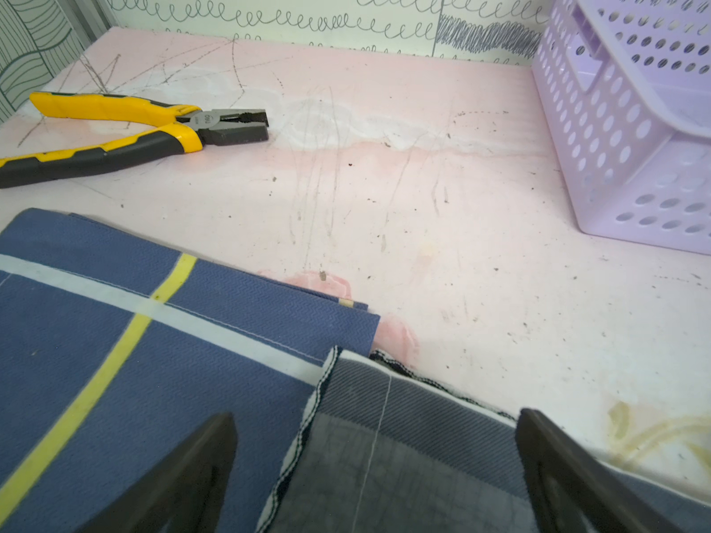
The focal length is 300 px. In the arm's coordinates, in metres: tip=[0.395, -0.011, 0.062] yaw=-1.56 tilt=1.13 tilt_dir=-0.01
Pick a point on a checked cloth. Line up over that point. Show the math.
Checked cloth: at (416, 461)
Where the gripper would land: (374, 441)
Gap right in the picture ≈ 0.016 m
Gap up in the picture ≈ -0.005 m
Picture right, in the arm's axes = (cos(yaw), sin(yaw)) = (cos(-1.56), sin(-1.56)) = (0.011, -1.000)
Picture up, in the arm's axes = (-sin(yaw), cos(yaw)) = (1.000, 0.011)
Move = gap right * picture right + gap up * picture up = 0.016 * (0.011, -1.000) + (-0.005) * (1.000, 0.011) = (-0.005, -0.016) m
Goal = tip + move = (0.395, -0.011) + (-0.005, -0.016) = (0.390, -0.027) m
Length of the move = sqrt((-0.005)^2 + (-0.016)^2) = 0.017 m
Lined up already (within 0.02 m)? 0.017 < 0.02, so yes
